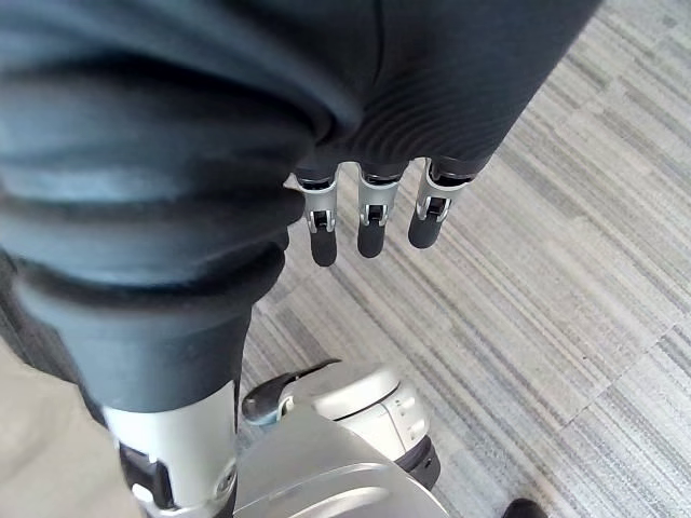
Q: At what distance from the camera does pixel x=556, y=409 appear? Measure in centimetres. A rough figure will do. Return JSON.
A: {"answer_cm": 48}
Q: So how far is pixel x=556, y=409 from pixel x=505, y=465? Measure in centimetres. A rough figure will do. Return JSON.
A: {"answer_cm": 11}
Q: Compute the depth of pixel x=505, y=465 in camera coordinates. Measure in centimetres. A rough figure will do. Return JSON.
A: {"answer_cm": 47}
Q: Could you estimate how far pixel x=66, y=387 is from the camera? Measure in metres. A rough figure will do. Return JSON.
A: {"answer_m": 0.38}
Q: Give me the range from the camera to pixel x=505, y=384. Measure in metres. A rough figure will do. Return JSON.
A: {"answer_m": 0.49}
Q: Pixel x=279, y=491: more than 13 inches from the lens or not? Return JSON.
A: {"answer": false}
